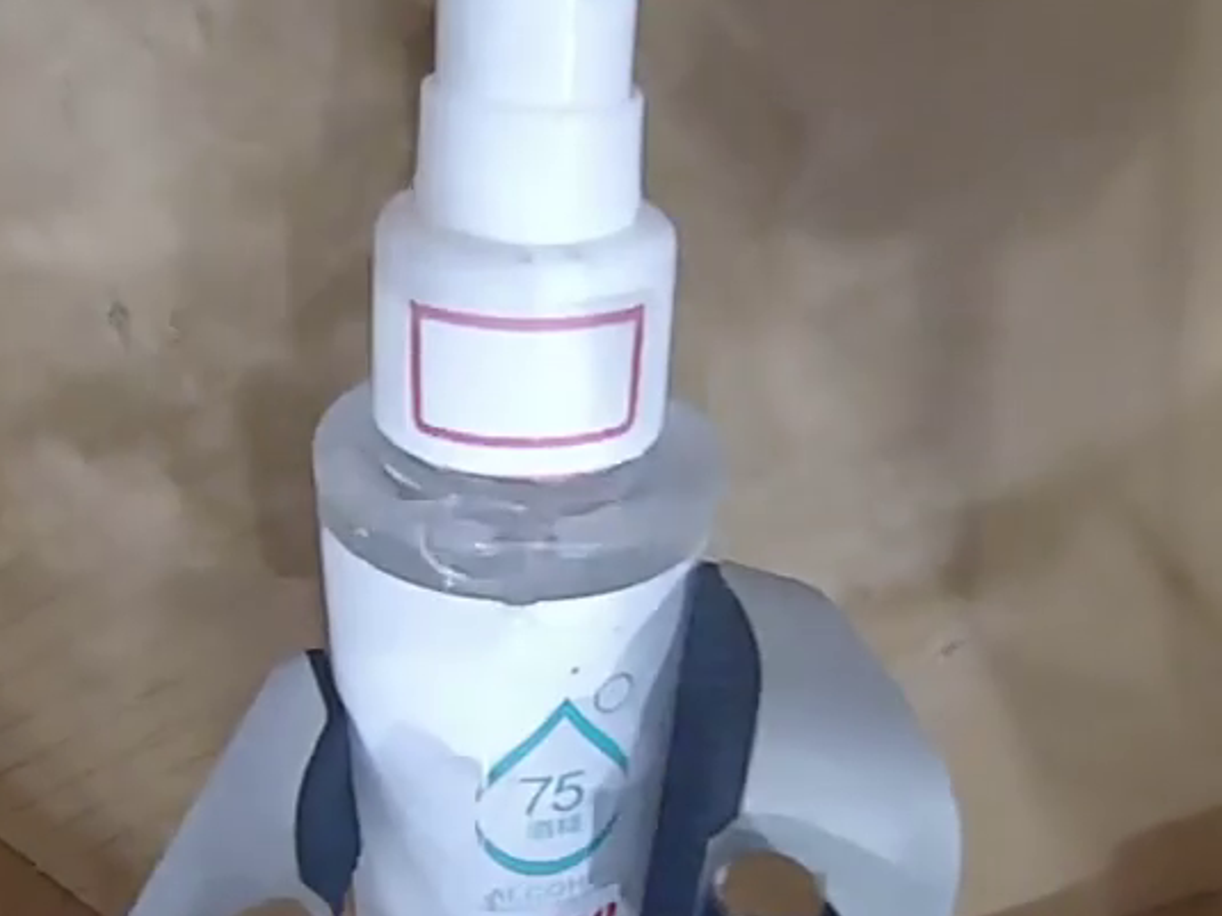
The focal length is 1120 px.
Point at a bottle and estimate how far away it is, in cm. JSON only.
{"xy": [519, 496], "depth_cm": 9.0}
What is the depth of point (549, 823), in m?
0.105
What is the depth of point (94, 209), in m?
0.117
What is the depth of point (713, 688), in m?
0.105
